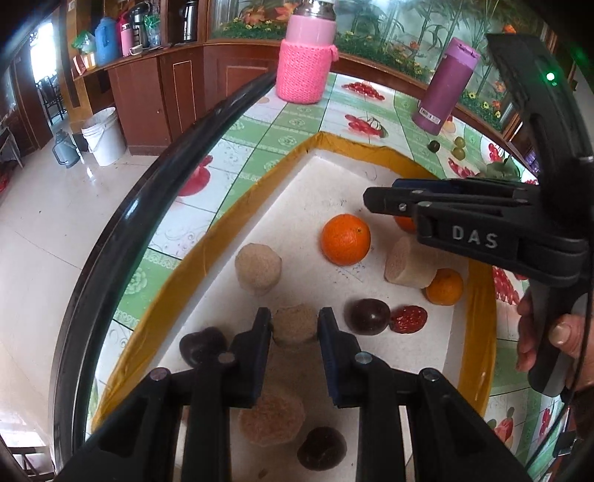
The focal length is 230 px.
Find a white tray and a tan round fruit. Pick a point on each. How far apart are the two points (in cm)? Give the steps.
White tray: at (479, 333), depth: about 11.6 cm
Tan round fruit: at (295, 325), depth: about 11.1 cm
Difference across the image: about 13.4 cm
Depth difference = 11.6 - 11.1 = 0.5 cm
Total distance = sqrt(difference across the image^2 + depth difference^2) = sqrt(13.4^2 + 0.5^2) = 13.4 cm
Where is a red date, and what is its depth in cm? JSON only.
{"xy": [409, 318], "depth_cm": 13.6}
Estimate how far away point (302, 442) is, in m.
0.101
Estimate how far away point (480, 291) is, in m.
0.134
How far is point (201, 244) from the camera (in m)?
0.112
